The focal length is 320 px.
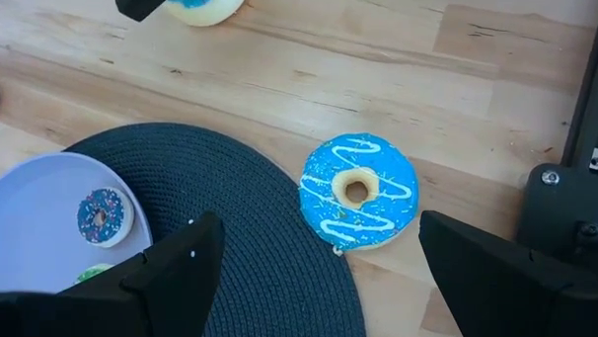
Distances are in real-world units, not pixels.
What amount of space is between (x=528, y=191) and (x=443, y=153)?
58 millimetres

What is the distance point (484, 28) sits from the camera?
0.253 m

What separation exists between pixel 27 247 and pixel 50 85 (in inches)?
6.32

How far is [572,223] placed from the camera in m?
0.199

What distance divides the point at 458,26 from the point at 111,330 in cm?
29.4

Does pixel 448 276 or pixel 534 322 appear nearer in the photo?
pixel 534 322

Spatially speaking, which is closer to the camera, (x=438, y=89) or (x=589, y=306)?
(x=589, y=306)

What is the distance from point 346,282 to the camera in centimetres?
23.7

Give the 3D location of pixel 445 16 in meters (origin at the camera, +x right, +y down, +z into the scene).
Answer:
(0.118, -0.123, 0.259)

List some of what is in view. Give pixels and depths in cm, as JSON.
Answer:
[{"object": "mat", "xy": [263, 225], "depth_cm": 25.4}]

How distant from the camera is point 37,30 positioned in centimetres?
33.2

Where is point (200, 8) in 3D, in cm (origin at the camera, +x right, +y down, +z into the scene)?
(-8.6, -13.9, 27.5)

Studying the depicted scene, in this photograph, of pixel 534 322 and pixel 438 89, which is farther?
pixel 438 89

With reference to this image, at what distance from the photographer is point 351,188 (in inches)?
9.00

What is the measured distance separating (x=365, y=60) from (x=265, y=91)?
0.087m

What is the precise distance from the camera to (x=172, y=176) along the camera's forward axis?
0.275 metres

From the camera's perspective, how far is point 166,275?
0.216 ft

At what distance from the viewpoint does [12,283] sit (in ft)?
0.916
